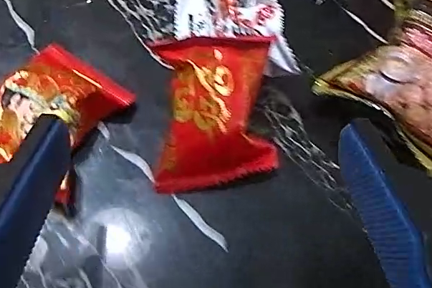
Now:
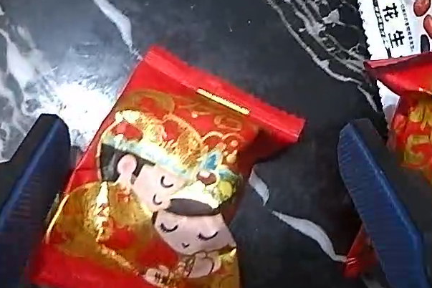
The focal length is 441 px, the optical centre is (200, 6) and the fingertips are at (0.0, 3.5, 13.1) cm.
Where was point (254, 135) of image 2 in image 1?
[91, 92]
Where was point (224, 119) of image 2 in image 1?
[76, 81]
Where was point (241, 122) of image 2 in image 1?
[87, 84]
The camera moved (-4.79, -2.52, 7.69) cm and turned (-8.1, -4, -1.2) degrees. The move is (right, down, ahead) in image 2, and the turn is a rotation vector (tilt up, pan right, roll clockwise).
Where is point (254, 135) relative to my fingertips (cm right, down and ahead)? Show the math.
Match in image 1: (91, 92)
Lens distortion: small
Corrected for the turn = (91, 92) rotated by (8.1, 4, 1.2) degrees = (124, 26)
Parallax in x = 124 − 254 = -130 px
Pixels from centre = 124 − 200 = -76 px
Depth = (focal length × move right − pixels from centre × move ahead) / parallax = (441 × (-4.79) − (-76) × 7.69) / (-130) = (-2112.39 − (-584.44)) / (-130) = -1527.95 / (-130) = 11.8 cm
Right of the camera ≈ 1.5 cm
Down from the camera ≈ 3.6 cm
From the fingertips = (right, down, depth) − fingertips = (1.5, 3.6, 11.8) − (0.0, 3.5, 13.1) = (1.5, 0.1, -1.3) cm
Would the fingertips close on that exact spot? yes
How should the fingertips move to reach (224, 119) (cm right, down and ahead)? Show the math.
Match in image 1: (76, 81)
Lens distortion: small
Corrected for the turn = (76, 81) rotated by (8.1, 4, 1.2) degrees = (109, 15)
Parallax in x = 109 − 224 = -115 px
Pixels from centre = 109 − 200 = -91 px
Depth = (focal length × move right − pixels from centre × move ahead) / parallax = (441 × (-4.79) − (-91) × 7.69) / (-115) = (-2112.39 − (-699.79)) / (-115) = -1412.6 / (-115) = 12.3 cm
Right of the camera = (x − centre x) × depth / focal length = (224 − 200) × 12.3 / 441 = 0.7 cm
Down from the camera = (y − centre y) × depth / focal length = (119 − 6) × 12.3 / 441 = 3.2 cm
From the fingertips = (right, down, depth) − fingertips = (0.7, 3.2, 12.3) − (0.0, 3.5, 13.1) = (0.7, -0.3, -0.8) cm
Would the fingertips close on that exact spot? yes
